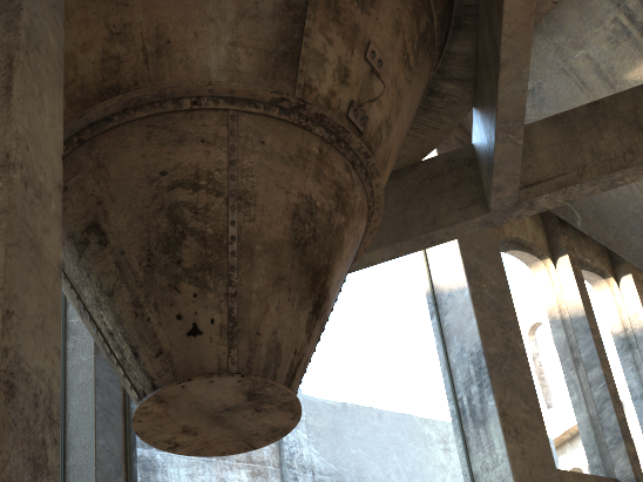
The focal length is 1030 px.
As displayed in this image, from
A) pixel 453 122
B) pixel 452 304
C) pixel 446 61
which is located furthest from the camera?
pixel 452 304

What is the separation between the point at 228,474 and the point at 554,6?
41122 mm

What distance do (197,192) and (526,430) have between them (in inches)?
219

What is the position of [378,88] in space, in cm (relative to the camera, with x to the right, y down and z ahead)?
(30, -79, 558)

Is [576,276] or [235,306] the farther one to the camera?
[576,276]

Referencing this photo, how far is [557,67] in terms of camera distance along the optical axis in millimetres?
10943

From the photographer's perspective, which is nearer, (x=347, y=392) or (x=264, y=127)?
(x=264, y=127)

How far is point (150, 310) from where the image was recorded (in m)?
4.79

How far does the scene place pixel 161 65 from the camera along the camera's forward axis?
4963mm

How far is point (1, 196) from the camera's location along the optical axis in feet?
9.84

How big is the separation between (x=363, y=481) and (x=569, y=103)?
143 feet

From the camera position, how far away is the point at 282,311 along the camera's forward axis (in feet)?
16.1

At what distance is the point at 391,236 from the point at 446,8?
1726mm

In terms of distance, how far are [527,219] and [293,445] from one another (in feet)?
137

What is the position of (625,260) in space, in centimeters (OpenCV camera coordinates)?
(345, 24, 1185)

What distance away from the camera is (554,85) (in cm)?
1102

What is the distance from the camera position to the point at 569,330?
1094cm

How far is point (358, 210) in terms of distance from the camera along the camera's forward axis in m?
5.49

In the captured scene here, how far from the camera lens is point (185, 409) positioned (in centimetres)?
482

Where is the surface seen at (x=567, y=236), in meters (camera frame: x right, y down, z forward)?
(2.69, -0.04, 11.47)

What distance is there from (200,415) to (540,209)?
338 centimetres

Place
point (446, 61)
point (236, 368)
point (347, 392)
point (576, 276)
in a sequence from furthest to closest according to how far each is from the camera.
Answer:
point (347, 392) → point (576, 276) → point (446, 61) → point (236, 368)

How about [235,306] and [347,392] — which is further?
[347,392]
